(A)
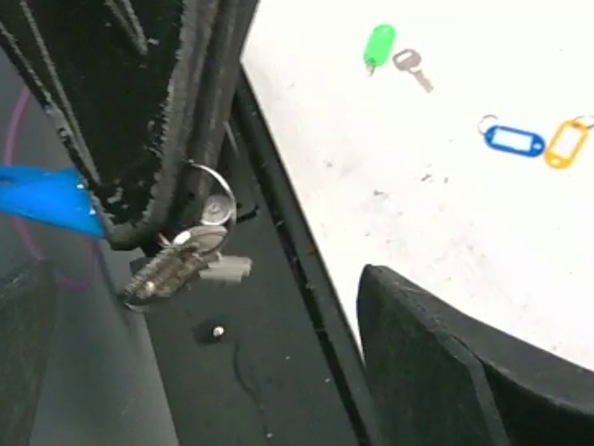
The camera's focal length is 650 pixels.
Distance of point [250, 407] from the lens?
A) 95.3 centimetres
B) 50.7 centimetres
B

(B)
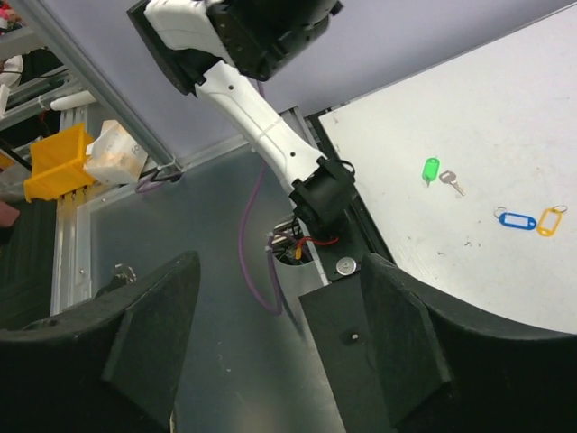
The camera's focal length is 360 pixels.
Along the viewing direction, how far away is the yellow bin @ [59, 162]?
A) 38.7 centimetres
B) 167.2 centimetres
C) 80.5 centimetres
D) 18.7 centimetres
C

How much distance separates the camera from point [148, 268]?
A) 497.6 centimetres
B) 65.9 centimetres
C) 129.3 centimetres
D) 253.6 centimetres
B

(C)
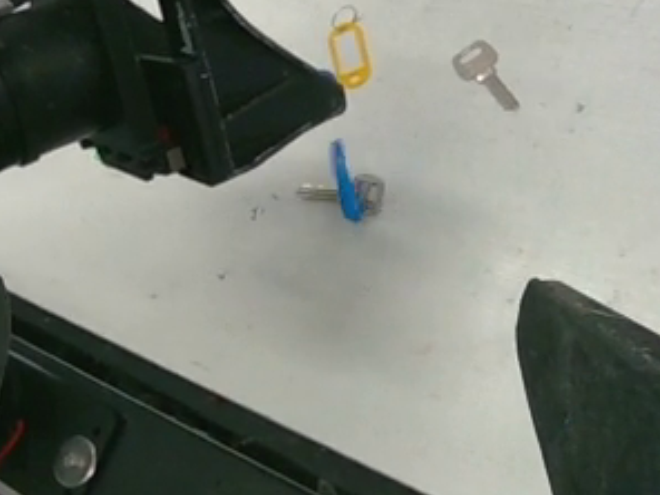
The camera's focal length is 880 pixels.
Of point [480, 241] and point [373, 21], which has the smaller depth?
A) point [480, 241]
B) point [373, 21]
A

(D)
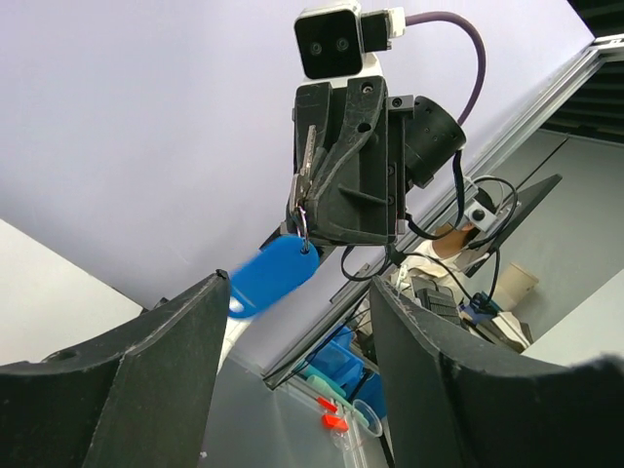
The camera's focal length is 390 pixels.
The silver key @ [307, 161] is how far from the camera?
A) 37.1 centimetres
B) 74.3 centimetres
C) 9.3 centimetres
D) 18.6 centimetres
D

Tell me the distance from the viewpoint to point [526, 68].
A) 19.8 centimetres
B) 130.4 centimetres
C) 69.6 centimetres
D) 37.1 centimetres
C

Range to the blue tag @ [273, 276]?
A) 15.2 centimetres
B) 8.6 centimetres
A

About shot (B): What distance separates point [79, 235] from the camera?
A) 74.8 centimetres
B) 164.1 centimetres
A

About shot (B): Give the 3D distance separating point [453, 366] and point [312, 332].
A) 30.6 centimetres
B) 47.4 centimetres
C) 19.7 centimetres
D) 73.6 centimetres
B

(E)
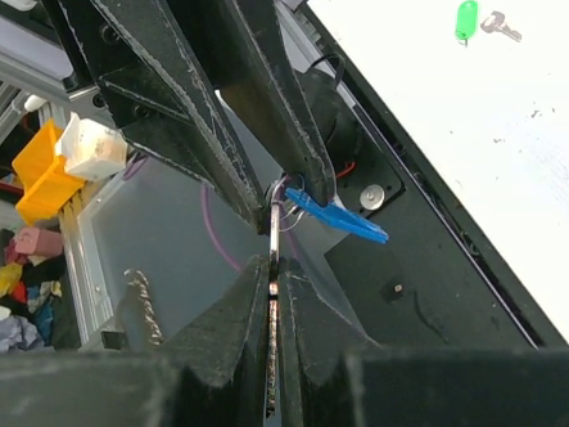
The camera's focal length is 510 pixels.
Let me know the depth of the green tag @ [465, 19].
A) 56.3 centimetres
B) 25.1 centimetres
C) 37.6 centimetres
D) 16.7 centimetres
A

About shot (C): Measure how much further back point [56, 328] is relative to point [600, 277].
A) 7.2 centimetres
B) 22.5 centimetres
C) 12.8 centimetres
C

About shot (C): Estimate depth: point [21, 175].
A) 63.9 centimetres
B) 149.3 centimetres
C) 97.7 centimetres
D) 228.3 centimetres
A

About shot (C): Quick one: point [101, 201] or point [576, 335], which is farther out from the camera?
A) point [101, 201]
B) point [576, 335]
A

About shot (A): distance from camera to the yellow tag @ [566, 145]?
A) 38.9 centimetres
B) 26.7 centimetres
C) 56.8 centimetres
C

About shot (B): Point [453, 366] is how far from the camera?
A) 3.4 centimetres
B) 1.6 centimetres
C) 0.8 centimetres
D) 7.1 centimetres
D

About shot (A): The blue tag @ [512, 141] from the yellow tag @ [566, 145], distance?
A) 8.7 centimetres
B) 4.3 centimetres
B

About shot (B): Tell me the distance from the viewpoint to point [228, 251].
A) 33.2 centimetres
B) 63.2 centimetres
B

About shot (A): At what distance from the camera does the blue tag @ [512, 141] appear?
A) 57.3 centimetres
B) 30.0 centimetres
A

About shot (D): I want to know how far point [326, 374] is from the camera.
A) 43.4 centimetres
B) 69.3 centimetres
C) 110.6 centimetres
C

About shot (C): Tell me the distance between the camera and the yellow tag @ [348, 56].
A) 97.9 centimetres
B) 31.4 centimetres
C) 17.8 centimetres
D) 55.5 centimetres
D

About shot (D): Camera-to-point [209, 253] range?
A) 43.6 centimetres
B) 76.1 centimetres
B

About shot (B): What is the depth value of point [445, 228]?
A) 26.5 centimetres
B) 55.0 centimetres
B

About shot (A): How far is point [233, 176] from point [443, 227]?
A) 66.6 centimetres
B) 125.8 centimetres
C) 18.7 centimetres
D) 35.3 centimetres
C

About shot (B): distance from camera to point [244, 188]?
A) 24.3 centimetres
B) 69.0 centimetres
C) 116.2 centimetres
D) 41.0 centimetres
B

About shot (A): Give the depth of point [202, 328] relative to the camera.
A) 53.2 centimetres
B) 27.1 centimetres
A

